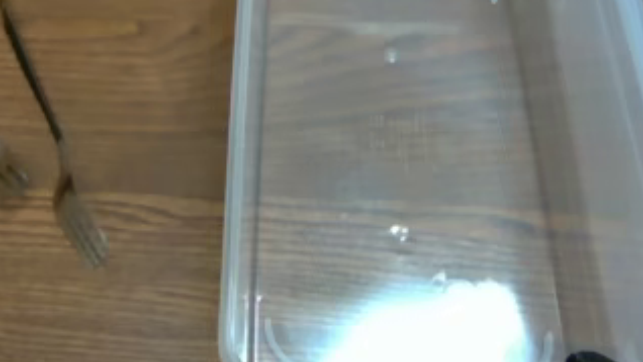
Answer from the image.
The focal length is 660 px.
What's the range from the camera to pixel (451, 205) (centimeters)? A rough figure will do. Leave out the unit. 38
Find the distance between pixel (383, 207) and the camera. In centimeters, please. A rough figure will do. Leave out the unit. 38
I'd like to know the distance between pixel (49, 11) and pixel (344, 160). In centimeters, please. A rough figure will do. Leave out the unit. 22
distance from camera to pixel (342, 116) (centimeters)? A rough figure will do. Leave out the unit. 40
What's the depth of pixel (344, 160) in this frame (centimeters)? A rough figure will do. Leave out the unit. 39
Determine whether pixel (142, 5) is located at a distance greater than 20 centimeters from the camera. Yes
